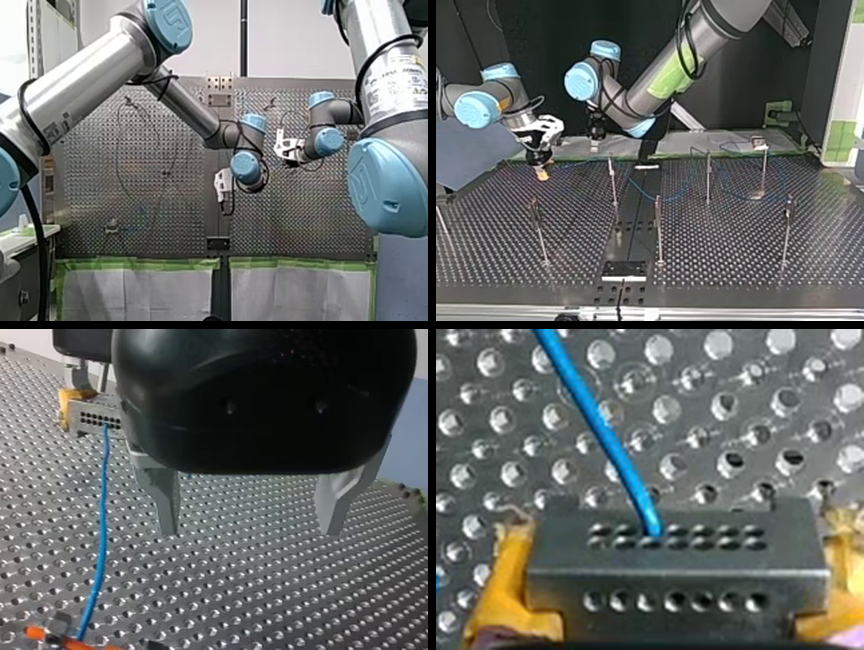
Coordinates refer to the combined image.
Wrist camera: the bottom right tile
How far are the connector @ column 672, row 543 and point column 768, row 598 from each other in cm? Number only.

1.8

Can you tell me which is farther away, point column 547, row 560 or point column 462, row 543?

point column 462, row 543

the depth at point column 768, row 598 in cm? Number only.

12.8

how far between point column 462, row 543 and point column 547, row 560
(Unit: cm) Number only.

21.5

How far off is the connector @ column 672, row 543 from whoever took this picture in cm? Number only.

13.4

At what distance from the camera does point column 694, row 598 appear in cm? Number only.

12.9

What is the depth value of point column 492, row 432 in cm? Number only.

31.7

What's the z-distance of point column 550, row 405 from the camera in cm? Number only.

30.8

